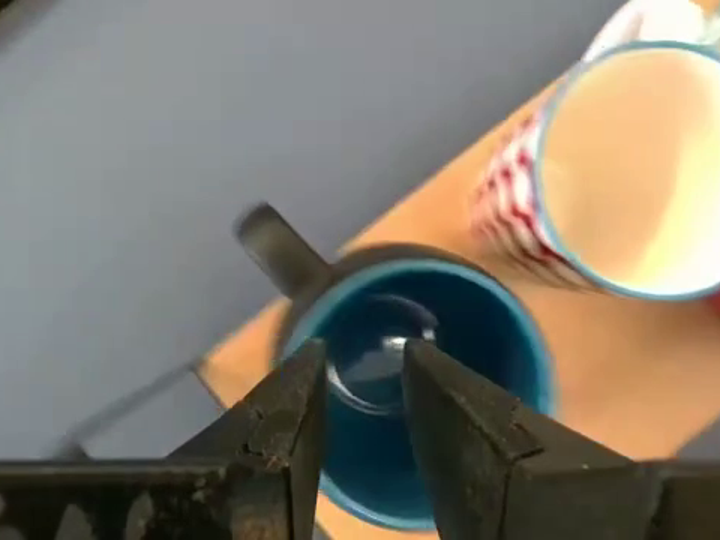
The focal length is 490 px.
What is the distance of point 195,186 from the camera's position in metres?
0.307

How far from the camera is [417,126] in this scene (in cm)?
32.2

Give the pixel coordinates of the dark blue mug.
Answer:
[467,345]

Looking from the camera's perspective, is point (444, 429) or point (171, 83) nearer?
point (444, 429)

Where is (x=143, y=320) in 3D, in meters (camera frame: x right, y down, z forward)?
(-0.139, 0.032, 0.300)

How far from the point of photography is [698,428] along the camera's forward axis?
0.903 ft

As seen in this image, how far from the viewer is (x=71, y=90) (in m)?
0.302

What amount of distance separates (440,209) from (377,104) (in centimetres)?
9.4

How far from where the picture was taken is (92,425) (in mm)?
293

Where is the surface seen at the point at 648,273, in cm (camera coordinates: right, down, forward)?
(9.5, 0.1, 16.8)

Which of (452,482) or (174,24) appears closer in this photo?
(452,482)

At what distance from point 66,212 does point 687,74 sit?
32.5cm

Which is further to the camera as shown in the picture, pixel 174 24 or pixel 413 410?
pixel 174 24

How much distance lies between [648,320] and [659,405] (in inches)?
1.83

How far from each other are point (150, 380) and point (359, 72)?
0.241 m

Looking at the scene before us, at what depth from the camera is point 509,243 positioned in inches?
8.30

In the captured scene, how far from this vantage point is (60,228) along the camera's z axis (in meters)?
0.298

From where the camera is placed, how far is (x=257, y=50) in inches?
12.40
